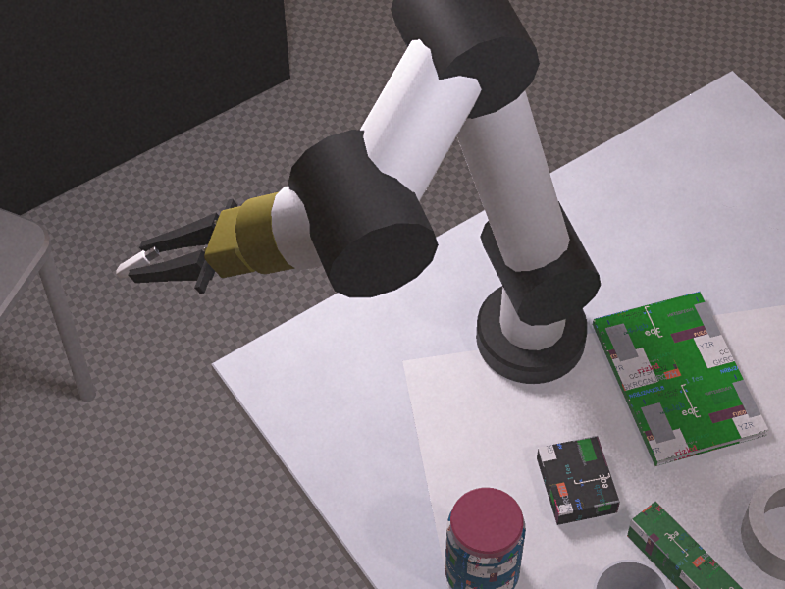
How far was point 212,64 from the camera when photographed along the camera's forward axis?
3.009 meters

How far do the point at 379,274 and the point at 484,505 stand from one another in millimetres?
382

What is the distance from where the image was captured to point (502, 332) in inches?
74.35

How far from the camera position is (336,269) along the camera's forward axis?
1.351m

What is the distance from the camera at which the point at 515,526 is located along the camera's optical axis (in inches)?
64.87

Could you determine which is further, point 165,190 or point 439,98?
point 165,190

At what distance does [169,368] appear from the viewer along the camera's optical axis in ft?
9.206

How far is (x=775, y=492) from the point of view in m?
1.757

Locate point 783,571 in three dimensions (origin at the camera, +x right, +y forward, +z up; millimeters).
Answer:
(424, 1733, -301)

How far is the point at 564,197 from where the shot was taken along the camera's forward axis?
2.048 m

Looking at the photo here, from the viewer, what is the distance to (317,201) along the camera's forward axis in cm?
136.6

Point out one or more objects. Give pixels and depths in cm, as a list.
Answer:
- jar (485,541): 163.9 cm
- box (577,480): 178.9 cm

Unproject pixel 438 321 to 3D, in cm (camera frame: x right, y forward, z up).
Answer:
(5.5, 194.3, -3.3)

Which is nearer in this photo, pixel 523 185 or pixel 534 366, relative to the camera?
pixel 523 185

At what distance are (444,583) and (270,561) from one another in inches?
35.17

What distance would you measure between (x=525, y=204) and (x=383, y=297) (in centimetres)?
38.4

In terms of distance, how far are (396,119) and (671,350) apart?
2.147 feet
